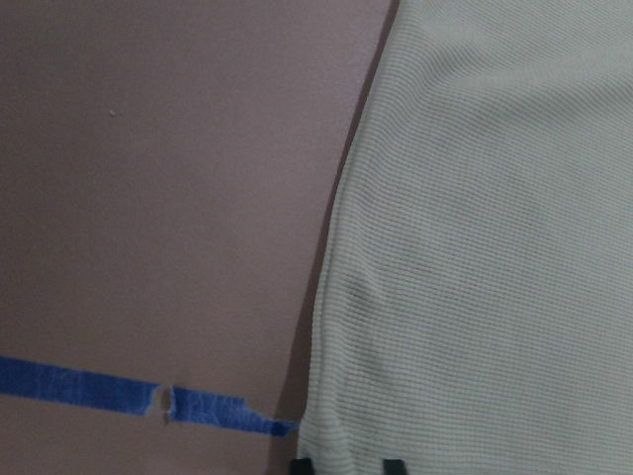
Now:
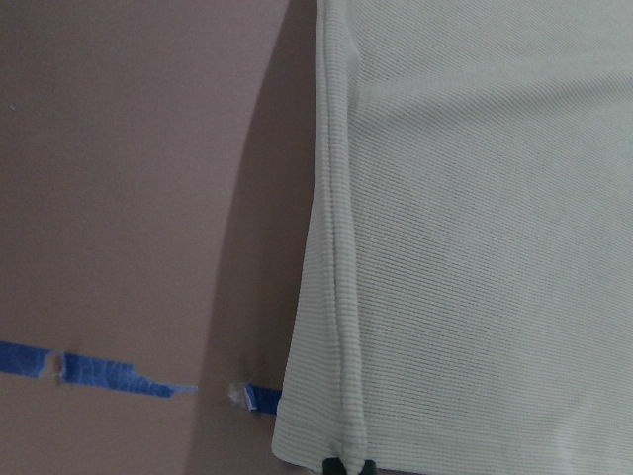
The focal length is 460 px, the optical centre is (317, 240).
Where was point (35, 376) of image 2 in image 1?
[141, 414]
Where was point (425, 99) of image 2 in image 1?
[545, 90]
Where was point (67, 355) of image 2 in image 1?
[176, 390]
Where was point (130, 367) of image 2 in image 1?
[241, 402]
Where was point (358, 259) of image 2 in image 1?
[481, 274]
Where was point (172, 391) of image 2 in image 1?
[286, 429]
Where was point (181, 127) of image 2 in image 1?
[287, 129]
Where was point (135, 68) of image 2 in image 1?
[237, 66]
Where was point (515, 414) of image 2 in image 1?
out of view
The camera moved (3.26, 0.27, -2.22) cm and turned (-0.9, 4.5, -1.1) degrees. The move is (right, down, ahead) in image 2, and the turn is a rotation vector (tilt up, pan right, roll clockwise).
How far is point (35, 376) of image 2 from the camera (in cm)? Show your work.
Same point in image 1: (141, 414)
Lens distortion: small
With the camera's turn undone = (141, 414) rotated by (0.9, -4.5, 1.1) degrees = (96, 408)
Disparity in x = 96 - 35 = 61 px
Pixels from centre = 96 - 317 = -221 px
Depth = (focal length * move right - pixels from centre * move ahead) / disparity = (460 * 3.26 - (-221) * (-2.22)) / 61 = (1499.6 - 490.62) / 61 = 1008.98 / 61 = 16.5 cm
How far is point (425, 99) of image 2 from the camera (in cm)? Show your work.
Same point in image 1: (545, 90)
Lens distortion: small
With the camera's turn undone = (545, 90) rotated by (0.9, -4.5, 1.1) degrees = (505, 91)
Disparity in x = 505 - 425 = 80 px
Pixels from centre = 505 - 317 = 188 px
Depth = (focal length * move right - pixels from centre * move ahead) / disparity = (460 * 3.26 - 188 * (-2.22)) / 80 = (1499.6 - (-417.36)) / 80 = 1916.96 / 80 = 24.0 cm
